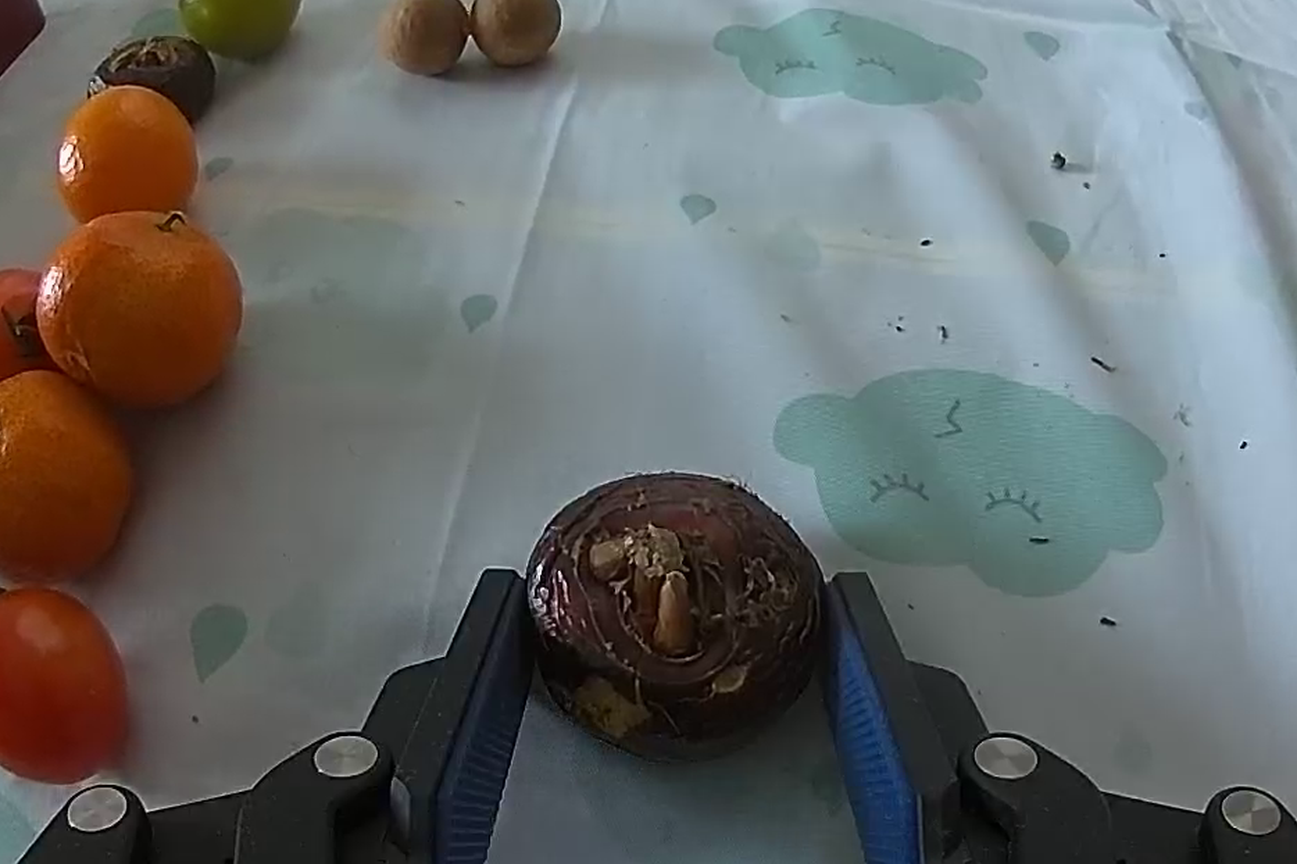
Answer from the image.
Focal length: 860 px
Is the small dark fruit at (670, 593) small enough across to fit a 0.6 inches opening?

No

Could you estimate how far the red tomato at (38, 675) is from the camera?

Around 3.6 inches.

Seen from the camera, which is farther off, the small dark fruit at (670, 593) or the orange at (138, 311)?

The orange is more distant.

